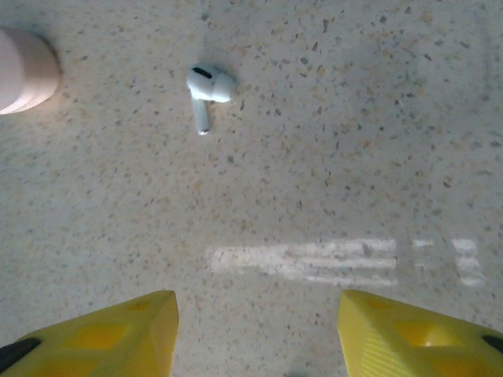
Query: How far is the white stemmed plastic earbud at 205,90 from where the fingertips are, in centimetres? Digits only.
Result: 9.5
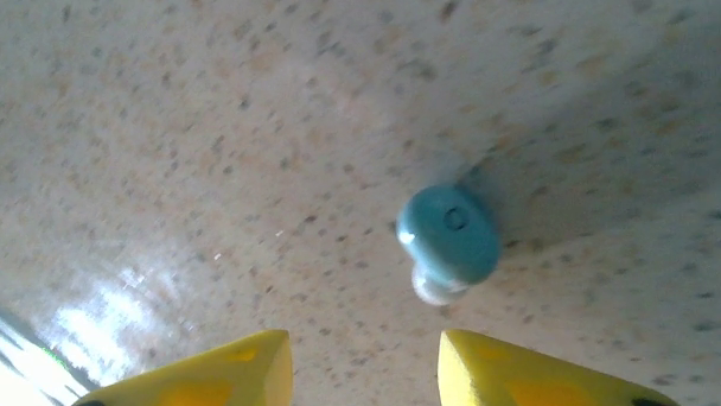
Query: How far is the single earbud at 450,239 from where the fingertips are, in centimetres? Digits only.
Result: 2.9
